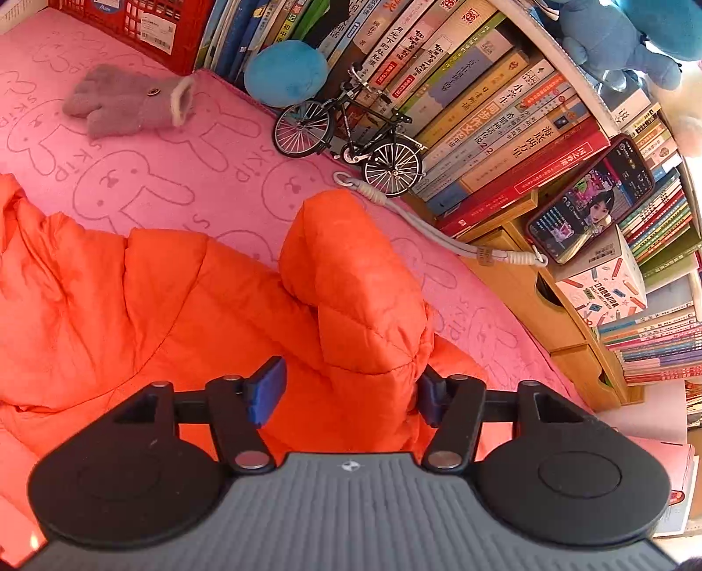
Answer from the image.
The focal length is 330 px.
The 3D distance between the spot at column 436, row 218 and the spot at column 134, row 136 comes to 344 mm.
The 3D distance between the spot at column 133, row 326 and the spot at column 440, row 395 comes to 186 mm.
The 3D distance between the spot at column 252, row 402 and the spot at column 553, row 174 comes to 292 mm.
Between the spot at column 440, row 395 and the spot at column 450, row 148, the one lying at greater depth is the spot at column 450, row 148.
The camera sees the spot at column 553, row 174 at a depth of 242 mm.
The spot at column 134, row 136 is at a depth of 228 mm.
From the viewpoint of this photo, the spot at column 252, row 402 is 98 mm away.
